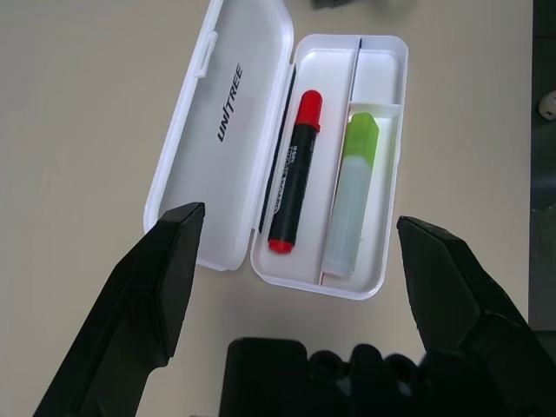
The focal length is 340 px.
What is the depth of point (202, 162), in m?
0.192
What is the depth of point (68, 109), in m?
0.327
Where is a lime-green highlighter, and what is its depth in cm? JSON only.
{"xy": [354, 194], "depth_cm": 22.2}
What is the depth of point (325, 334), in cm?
21.0
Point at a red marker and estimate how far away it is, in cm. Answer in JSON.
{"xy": [294, 171], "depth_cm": 23.6}
